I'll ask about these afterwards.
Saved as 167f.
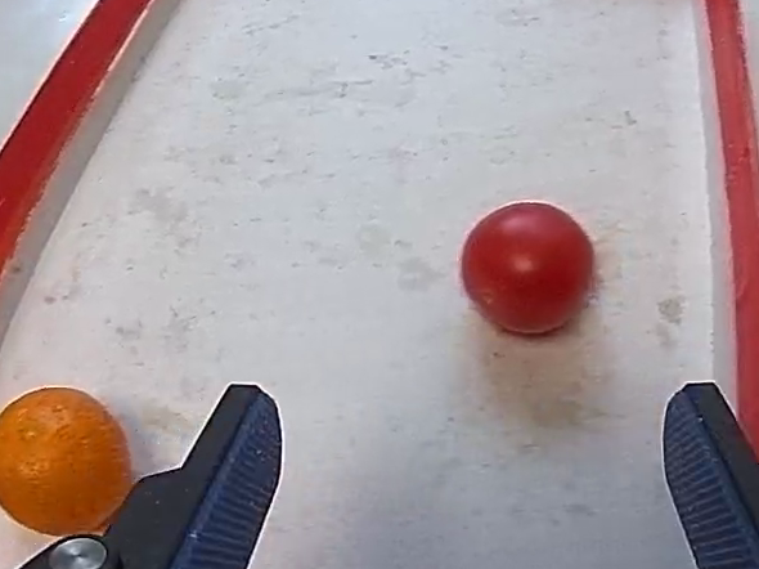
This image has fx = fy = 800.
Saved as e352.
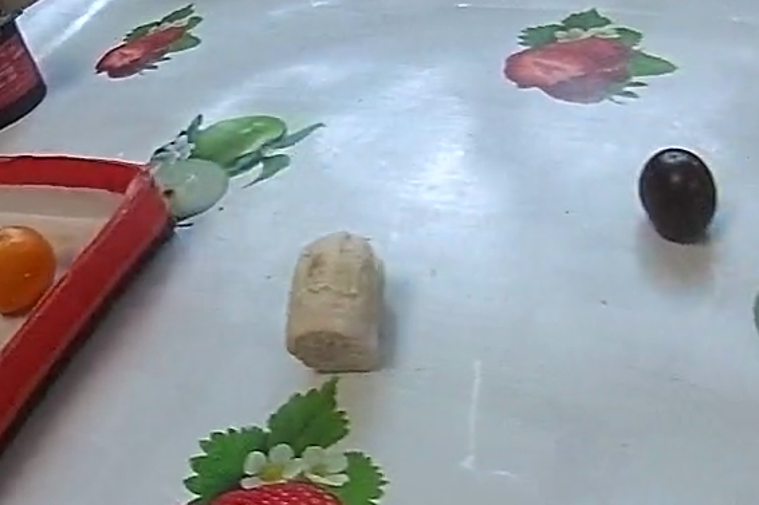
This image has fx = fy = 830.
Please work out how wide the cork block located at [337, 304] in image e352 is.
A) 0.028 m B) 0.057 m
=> A
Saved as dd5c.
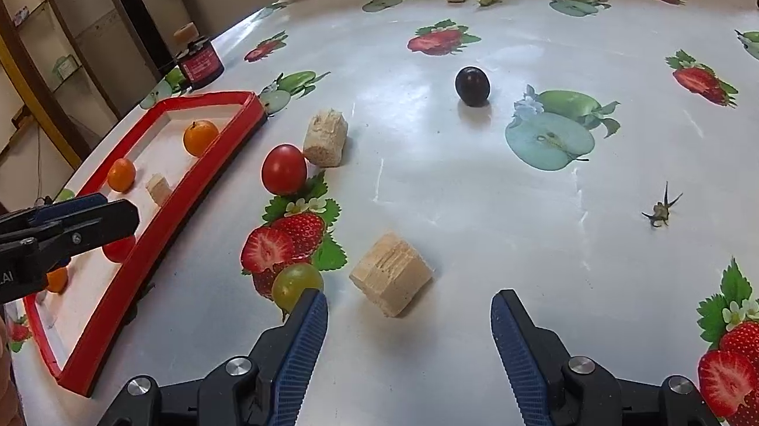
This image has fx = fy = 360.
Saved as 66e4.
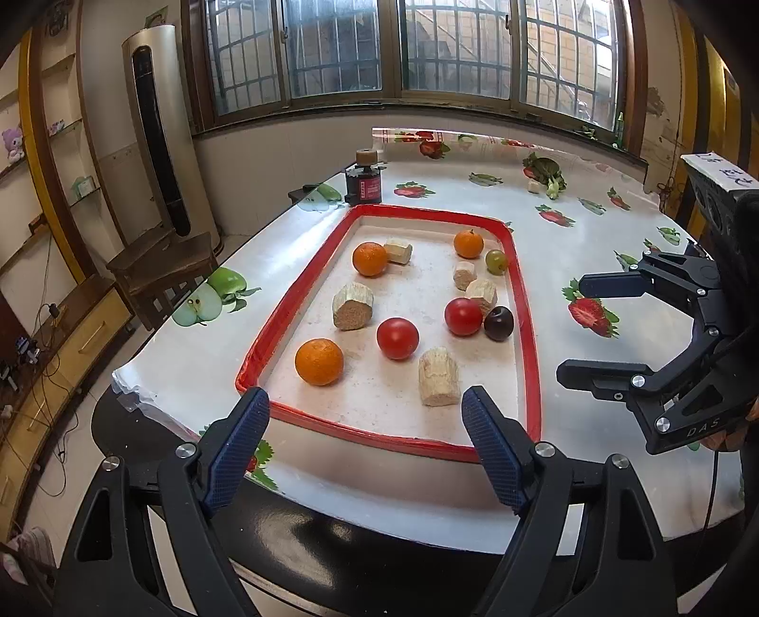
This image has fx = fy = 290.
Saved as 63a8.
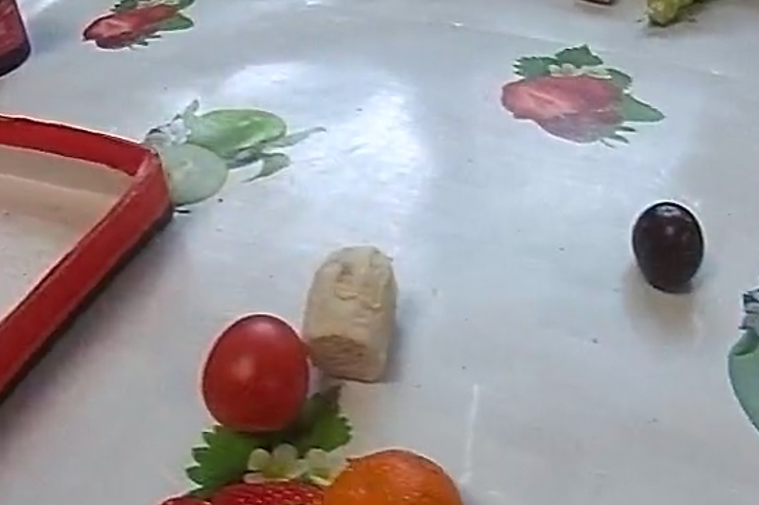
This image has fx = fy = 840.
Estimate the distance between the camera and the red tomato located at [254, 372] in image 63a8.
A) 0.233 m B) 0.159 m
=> A
